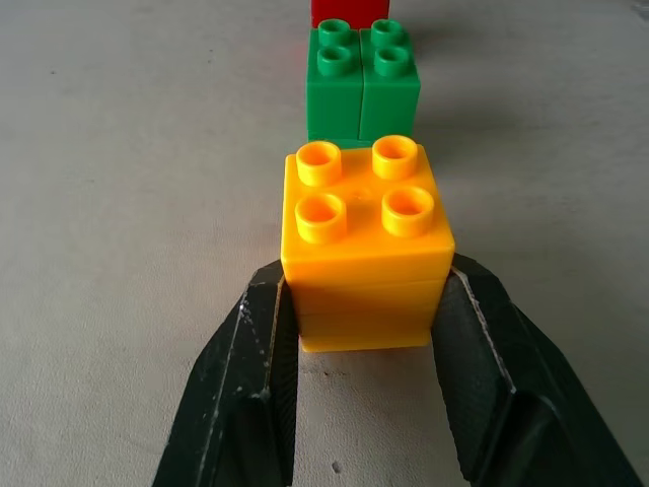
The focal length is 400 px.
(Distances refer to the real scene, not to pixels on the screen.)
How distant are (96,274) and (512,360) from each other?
0.364ft

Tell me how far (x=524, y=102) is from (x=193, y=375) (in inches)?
6.52

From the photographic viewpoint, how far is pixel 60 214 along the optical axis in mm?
130

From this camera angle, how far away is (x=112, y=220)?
0.129 metres

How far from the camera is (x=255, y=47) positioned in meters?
0.195

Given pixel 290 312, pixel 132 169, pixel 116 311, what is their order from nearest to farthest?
pixel 290 312 → pixel 116 311 → pixel 132 169

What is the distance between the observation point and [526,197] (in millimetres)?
133

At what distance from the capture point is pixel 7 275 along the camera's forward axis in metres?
0.116

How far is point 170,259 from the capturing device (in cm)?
11.9

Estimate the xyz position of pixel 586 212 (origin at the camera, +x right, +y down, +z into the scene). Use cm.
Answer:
(8.5, -1.1, 12.9)

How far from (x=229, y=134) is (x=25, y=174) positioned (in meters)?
0.074

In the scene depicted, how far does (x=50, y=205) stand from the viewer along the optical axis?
133 millimetres

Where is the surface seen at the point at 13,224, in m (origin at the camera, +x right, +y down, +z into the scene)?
(-0.100, -0.007, 0.127)

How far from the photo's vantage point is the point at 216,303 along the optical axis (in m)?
0.108

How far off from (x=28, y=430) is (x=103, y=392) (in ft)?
0.056

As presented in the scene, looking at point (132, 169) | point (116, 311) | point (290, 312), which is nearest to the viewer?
point (290, 312)

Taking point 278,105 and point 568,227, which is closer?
point 568,227

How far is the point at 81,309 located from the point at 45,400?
2.4cm

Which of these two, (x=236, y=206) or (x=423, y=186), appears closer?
(x=423, y=186)

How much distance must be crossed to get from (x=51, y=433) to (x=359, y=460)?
71mm

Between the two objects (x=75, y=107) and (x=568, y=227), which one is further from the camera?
(x=75, y=107)

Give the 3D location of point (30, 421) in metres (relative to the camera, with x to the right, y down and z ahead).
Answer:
(-0.069, 0.042, 0.093)

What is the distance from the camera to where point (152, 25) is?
20.7 centimetres
